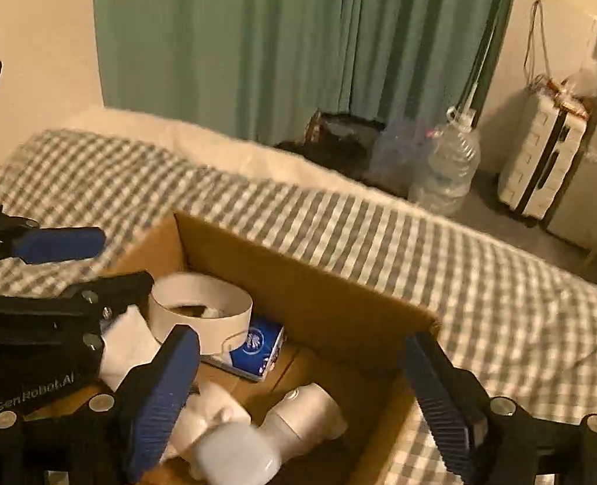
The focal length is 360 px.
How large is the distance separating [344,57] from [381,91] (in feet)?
1.054

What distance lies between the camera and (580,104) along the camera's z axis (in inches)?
48.17

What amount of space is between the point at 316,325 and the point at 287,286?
0.143 ft

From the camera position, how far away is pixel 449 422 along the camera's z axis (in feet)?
0.263

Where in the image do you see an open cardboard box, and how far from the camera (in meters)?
(304, 284), 0.257 meters

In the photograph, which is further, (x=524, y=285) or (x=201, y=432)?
(x=524, y=285)

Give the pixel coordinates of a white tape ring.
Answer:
[200, 307]

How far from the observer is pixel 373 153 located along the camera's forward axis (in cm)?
176.8

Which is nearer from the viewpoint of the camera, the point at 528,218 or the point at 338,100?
the point at 528,218

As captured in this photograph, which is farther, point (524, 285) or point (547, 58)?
point (547, 58)

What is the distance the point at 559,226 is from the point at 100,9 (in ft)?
6.791

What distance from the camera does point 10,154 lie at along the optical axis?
39.8 cm

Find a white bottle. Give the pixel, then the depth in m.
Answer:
(307, 415), 0.233 m

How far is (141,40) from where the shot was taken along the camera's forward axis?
31.93 inches

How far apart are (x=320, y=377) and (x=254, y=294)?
9.1 cm

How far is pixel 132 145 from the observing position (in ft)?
1.561

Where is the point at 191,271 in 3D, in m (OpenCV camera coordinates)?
(-0.099, 0.027, 0.323)

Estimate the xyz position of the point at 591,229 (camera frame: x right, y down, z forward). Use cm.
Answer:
(150.5, -6.5, 140.2)

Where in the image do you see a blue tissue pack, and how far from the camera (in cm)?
[254, 348], 28.8 cm

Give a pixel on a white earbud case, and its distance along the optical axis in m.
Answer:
[237,459], 0.198 m

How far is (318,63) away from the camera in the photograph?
5.974 feet

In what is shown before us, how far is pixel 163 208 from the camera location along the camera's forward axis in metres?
0.416
